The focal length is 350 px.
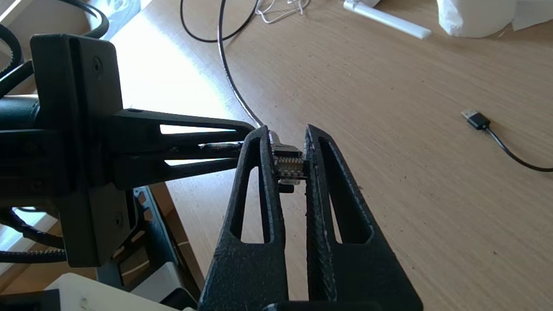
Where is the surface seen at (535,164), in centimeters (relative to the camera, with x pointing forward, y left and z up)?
(32.8, -23.8, -0.8)

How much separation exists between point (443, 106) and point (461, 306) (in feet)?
0.692

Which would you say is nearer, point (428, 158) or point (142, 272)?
point (428, 158)

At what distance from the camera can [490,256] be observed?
0.310m

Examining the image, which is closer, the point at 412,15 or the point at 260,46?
the point at 412,15

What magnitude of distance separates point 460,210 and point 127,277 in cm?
53.0

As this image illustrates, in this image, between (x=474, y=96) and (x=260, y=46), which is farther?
(x=260, y=46)

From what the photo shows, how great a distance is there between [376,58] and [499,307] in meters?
0.329

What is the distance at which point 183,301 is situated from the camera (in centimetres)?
50.9

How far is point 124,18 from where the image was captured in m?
1.607

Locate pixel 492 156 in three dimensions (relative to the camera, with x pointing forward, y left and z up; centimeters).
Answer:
(34.9, -21.2, 0.0)

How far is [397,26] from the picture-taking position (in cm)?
47.2

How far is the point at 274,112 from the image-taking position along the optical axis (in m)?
0.536

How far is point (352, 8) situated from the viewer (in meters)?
0.537

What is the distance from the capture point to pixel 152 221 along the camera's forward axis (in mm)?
632

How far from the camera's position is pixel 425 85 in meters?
0.425

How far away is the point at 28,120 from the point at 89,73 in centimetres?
3.5
